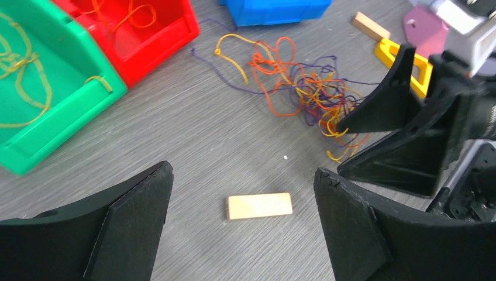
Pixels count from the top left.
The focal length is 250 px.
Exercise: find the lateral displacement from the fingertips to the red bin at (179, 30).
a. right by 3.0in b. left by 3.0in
b. left by 3.0in
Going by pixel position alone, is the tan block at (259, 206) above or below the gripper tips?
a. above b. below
b. below
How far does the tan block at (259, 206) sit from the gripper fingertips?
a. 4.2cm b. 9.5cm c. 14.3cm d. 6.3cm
c. 14.3cm
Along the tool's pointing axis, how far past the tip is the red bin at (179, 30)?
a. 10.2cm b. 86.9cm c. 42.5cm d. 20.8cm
d. 20.8cm
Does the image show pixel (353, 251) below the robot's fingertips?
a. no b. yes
b. yes
